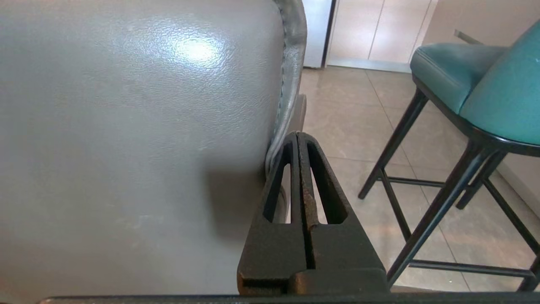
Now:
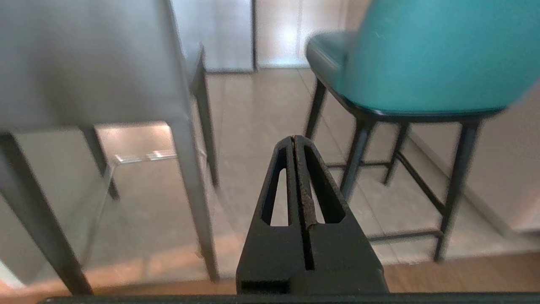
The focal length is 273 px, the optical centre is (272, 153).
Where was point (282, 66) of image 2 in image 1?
[351, 66]
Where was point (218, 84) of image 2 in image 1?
hidden
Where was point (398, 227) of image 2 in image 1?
[471, 256]
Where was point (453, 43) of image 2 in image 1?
out of view
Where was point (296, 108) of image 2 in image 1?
[365, 113]
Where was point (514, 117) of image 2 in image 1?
out of view
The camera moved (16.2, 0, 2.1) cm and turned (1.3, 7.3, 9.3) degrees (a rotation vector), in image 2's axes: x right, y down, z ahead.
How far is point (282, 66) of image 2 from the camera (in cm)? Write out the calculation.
In image 1: (351, 66)
Lens distortion: small
Corrected for the turn = (351, 66) rotated by (-1.3, -7.3, -9.3) degrees = (300, 66)
Shift in x = 300 - 282 = 18 px
Pixels from centre = 300 - 272 = 28 px
Depth = (focal length * move right - pixels from centre * move ahead) / shift = (273 * 16.2 - 28 * 2.1) / 18 = (4422.6 - 58.8) / 18 = 4363.8 / 18 = 242.4 cm
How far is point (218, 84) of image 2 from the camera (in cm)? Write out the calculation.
In image 1: hidden, so can't triangulate
Depth ~ 205.5 cm
